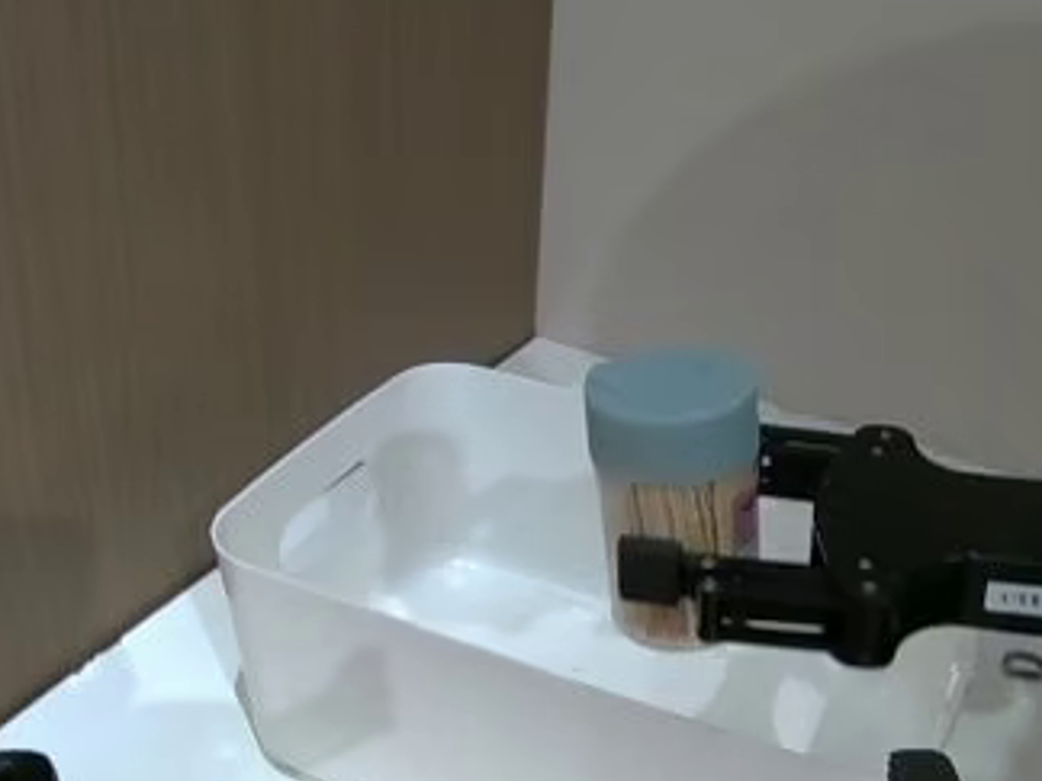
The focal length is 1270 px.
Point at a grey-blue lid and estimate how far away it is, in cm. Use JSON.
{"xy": [670, 412], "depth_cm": 34.7}
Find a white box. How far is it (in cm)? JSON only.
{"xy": [438, 663], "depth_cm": 46.9}
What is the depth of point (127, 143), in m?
0.541
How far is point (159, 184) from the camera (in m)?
0.565
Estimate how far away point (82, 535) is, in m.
0.584
